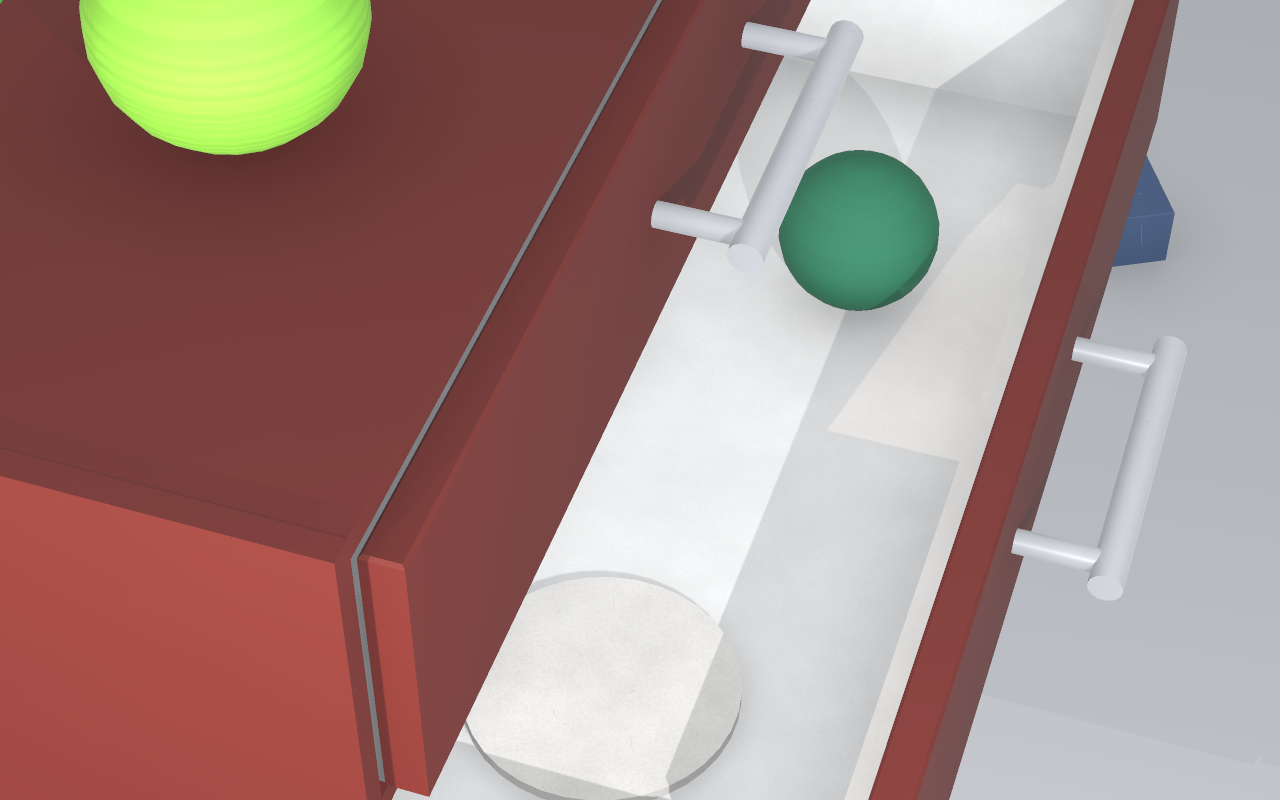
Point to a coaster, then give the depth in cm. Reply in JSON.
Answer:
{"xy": [607, 693], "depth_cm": 78.8}

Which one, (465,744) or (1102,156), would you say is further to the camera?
(1102,156)

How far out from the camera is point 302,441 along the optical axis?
596mm

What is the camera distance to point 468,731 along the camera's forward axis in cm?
78.3

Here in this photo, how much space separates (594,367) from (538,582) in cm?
13.8

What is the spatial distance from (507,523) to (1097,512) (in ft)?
1.311

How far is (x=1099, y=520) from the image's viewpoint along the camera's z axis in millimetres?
992

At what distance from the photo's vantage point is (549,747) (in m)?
0.774

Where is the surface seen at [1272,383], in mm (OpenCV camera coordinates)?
(260, -7, 1044)

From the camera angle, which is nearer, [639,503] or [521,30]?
[521,30]

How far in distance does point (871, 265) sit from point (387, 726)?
0.312 m

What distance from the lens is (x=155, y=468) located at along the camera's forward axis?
1.936 feet

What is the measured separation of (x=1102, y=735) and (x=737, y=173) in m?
0.249

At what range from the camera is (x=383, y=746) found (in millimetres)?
636

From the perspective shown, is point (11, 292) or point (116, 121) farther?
point (116, 121)

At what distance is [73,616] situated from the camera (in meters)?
0.619

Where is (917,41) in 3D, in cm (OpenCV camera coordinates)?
(10.8, -13.9, 98.8)

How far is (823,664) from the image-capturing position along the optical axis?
0.801 m
